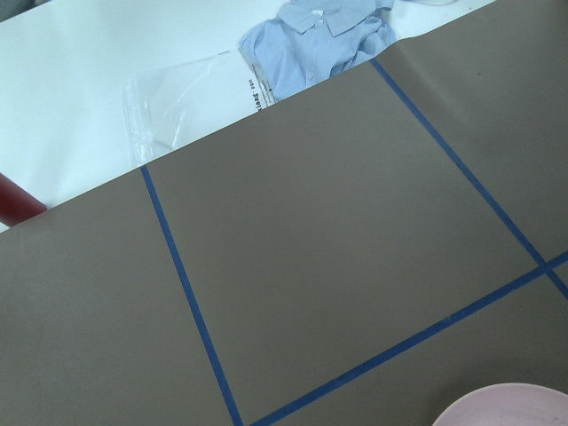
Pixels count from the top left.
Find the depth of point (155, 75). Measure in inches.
32.7 in

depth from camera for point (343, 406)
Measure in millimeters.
456 mm

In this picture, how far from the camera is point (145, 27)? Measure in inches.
35.1 in

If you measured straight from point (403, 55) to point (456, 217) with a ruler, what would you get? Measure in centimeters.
29.3 cm

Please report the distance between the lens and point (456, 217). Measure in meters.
0.535 m

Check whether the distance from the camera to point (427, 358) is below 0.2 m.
No

